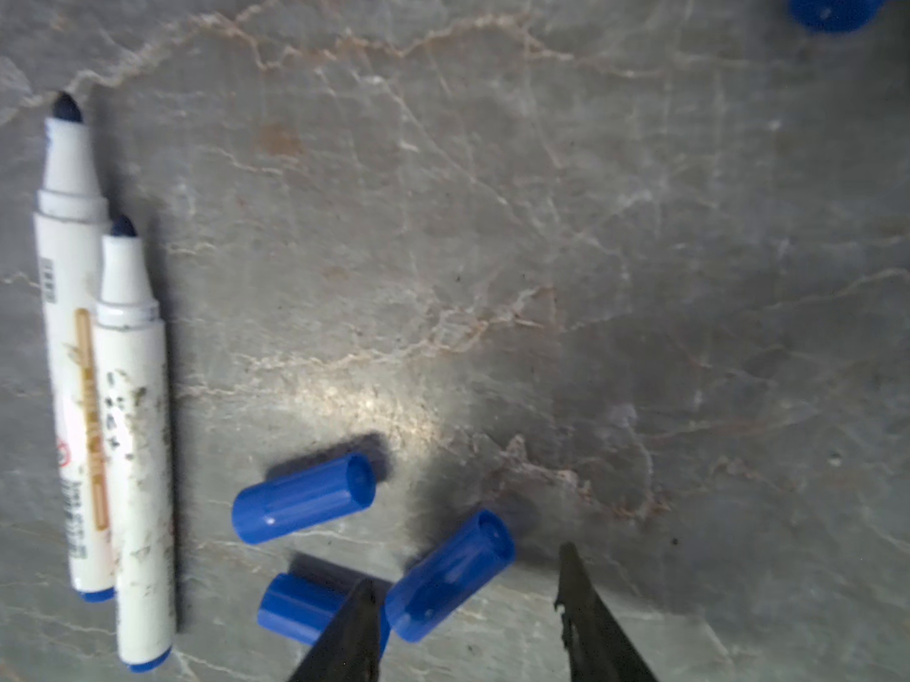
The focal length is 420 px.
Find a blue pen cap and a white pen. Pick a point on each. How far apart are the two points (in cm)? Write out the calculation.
Blue pen cap: at (299, 607), depth ≈ 11.1 cm
White pen: at (70, 217), depth ≈ 9.4 cm
Difference across the image ≈ 10.1 cm
Depth difference = 11.1 - 9.4 = 1.7 cm
Distance = √(difference across the image² + depth difference²) = √(10.1² + 1.7²) = 10.2 cm
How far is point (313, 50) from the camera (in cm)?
8.5
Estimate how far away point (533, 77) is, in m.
0.079
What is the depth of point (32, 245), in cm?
11.0
